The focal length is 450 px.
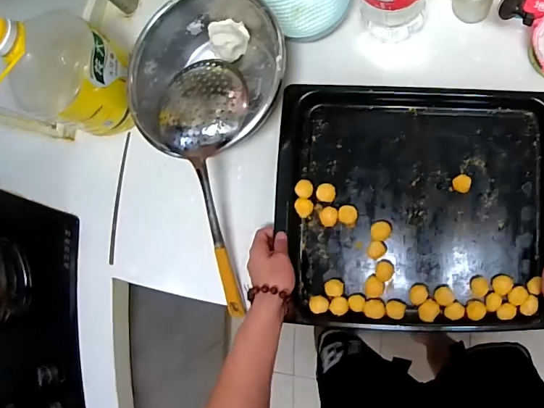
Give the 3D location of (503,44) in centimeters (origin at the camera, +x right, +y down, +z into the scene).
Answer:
(36.9, -25.8, 61.8)

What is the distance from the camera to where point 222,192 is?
0.759 meters

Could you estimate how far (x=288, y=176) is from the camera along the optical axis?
2.253 ft

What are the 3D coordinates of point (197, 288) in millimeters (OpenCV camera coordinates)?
(-142, 152, 793)

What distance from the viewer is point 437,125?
63.0cm

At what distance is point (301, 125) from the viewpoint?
69.2 centimetres

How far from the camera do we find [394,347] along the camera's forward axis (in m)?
1.404

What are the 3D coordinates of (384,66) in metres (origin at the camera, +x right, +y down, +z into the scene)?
(0.174, -0.218, 0.664)

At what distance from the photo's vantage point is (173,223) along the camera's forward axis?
799 mm

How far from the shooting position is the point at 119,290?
856mm

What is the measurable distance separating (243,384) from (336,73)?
0.479m

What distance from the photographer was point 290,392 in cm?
157.9

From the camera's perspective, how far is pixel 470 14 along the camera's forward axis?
0.602 m
